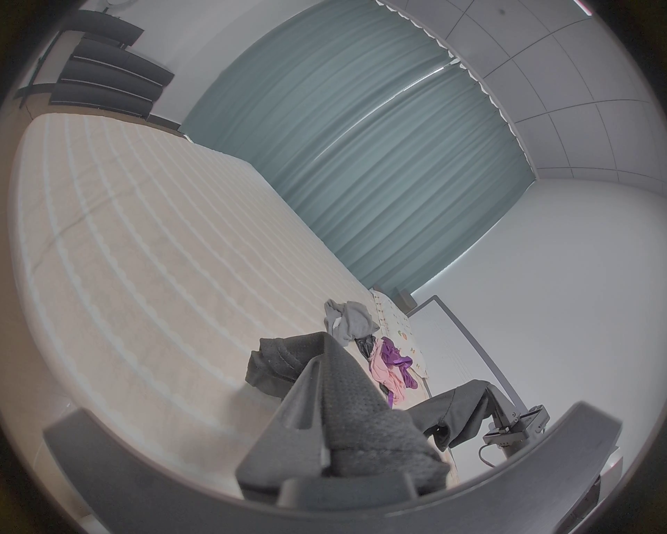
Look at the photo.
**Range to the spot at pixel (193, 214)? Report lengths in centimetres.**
41.2 cm

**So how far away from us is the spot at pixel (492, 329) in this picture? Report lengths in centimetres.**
90.4 cm

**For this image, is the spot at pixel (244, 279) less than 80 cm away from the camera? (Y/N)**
Y

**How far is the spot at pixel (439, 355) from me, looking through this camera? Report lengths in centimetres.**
106.3 cm

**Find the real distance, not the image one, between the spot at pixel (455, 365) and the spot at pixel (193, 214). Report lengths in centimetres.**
148.8 cm

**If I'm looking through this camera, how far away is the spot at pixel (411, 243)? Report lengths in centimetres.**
171.5 cm

